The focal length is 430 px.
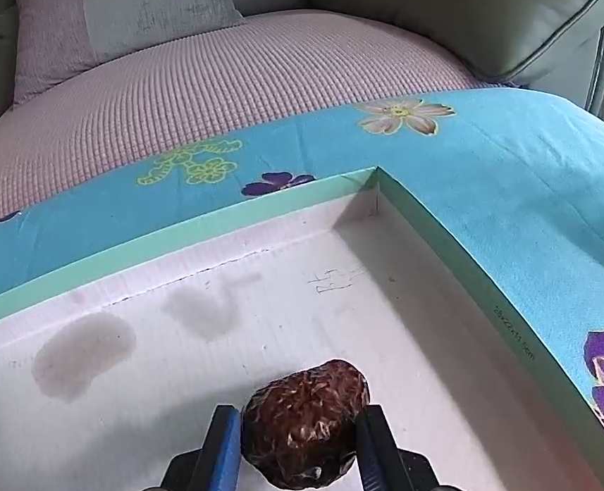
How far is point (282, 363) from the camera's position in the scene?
17.4 cm

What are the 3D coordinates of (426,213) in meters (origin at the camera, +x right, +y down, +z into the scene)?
(0.057, -0.015, 0.193)

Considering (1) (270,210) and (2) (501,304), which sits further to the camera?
(1) (270,210)

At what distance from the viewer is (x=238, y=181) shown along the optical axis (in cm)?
28.4

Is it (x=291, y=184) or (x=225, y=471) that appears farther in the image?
(x=291, y=184)

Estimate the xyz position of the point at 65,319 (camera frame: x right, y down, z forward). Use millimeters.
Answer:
(-127, 36, 204)

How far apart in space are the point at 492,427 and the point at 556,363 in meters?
0.035

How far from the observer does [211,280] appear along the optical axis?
0.216 m

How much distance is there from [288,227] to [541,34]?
16.11 inches

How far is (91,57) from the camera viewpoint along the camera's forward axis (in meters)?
0.594

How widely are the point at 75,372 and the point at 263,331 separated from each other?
9.5 centimetres

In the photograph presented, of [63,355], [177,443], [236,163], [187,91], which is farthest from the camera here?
[187,91]

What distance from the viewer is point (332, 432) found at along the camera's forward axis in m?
0.110

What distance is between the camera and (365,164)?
283 mm

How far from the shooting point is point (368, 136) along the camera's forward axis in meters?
0.312

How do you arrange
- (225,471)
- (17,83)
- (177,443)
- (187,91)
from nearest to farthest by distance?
1. (225,471)
2. (177,443)
3. (187,91)
4. (17,83)

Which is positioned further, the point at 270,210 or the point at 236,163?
the point at 236,163

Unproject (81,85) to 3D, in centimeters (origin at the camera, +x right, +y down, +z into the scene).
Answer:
(-31.4, -24.3, 54.0)

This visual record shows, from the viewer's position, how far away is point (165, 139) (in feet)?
1.230

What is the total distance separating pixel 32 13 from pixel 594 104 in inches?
35.85

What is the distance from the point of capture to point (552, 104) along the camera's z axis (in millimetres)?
348

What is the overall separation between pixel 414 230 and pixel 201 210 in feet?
0.434

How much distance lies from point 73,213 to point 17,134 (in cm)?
29.4
